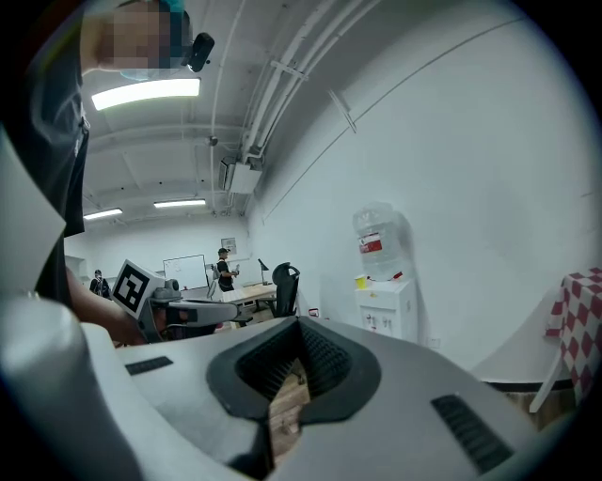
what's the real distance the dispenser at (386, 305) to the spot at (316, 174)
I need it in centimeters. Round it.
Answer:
141 centimeters.
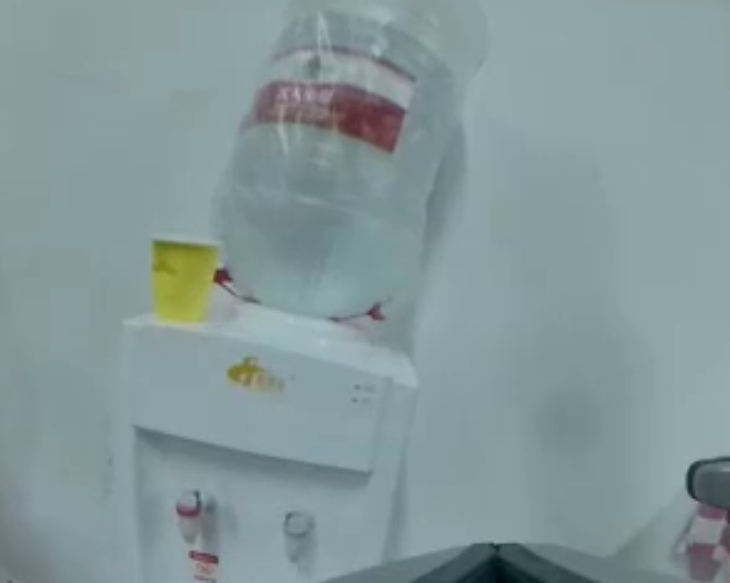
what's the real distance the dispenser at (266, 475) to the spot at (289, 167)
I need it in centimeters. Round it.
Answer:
32 centimeters.
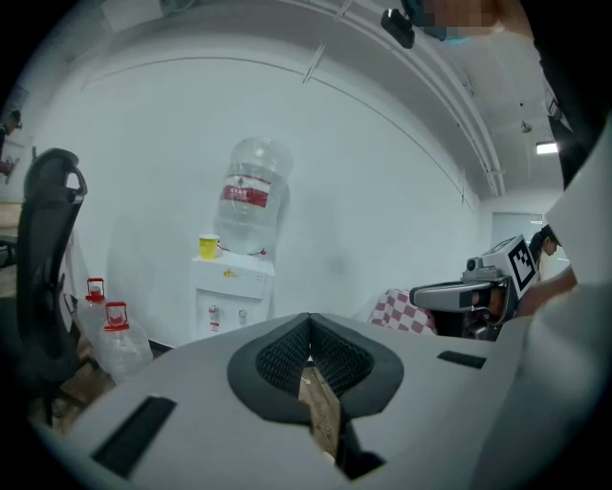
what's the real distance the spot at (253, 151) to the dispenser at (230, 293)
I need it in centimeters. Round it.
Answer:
52 centimeters.
